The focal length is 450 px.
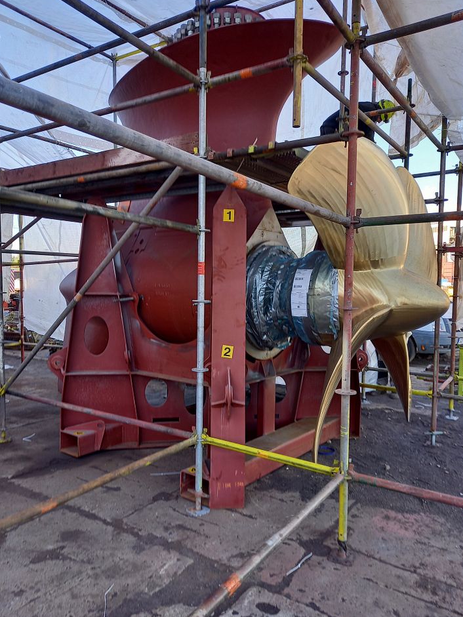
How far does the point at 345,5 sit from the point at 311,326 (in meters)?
3.20

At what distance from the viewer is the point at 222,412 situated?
374 cm

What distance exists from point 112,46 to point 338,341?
3.74 metres

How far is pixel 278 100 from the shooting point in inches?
185

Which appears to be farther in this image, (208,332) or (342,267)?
(208,332)

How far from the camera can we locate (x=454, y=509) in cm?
383

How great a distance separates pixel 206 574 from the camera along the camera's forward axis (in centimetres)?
289

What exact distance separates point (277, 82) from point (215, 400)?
10.4 feet

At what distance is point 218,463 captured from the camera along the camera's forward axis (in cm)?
375

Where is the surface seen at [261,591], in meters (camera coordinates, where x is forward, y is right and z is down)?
(2.72, 0.18, 1.70)

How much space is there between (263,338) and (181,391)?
4.38 feet

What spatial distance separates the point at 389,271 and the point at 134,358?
291 centimetres

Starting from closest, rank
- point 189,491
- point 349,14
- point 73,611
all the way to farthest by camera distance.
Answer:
point 73,611 → point 189,491 → point 349,14

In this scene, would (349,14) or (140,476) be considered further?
(349,14)

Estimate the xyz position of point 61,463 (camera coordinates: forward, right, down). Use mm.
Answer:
(4674, -1739, 1595)

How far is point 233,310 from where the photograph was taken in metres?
3.82

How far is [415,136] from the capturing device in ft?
27.6

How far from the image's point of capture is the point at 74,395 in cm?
505

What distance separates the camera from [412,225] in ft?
12.5

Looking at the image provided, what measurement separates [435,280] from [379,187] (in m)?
1.21

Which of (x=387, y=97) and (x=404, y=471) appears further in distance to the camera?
(x=387, y=97)

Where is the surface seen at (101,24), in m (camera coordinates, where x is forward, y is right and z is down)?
(3.54, -1.00, -2.20)

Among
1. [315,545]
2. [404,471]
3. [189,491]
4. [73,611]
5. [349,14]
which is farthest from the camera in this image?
[349,14]
